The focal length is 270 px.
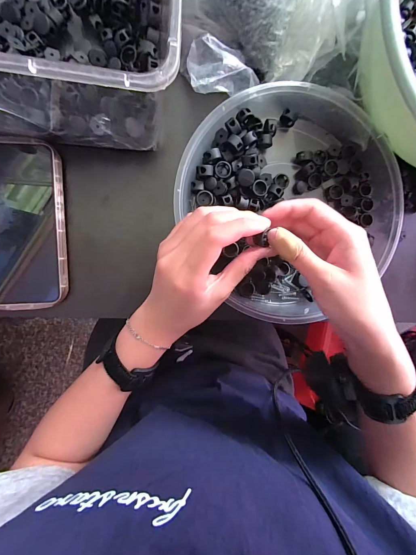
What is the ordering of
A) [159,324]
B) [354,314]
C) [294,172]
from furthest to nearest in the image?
1. [294,172]
2. [159,324]
3. [354,314]

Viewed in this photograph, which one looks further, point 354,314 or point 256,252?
point 256,252

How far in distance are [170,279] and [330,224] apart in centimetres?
13.0

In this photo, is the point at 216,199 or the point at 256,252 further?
the point at 216,199

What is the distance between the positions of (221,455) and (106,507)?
0.340 feet

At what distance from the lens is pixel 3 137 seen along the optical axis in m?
0.25

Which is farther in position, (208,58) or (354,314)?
(208,58)

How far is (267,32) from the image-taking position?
0.24 meters

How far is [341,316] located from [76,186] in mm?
275

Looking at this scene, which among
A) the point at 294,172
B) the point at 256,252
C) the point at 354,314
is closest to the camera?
the point at 354,314

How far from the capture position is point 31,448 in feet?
1.00

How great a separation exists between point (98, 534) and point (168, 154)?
32.1 cm

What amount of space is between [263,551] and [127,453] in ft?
0.42

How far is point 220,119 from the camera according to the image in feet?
0.84

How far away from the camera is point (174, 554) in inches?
6.86

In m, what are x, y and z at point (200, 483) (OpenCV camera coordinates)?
(-0.005, 0.163, 0.217)

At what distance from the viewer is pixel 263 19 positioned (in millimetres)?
232

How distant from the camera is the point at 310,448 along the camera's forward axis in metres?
0.30

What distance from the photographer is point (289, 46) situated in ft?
0.90

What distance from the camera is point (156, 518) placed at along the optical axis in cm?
18.8

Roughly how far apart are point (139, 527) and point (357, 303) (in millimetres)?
213

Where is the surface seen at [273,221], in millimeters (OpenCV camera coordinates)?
(55, -48, 221)

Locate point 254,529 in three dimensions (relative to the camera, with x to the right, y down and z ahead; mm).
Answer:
(33, 176, 191)
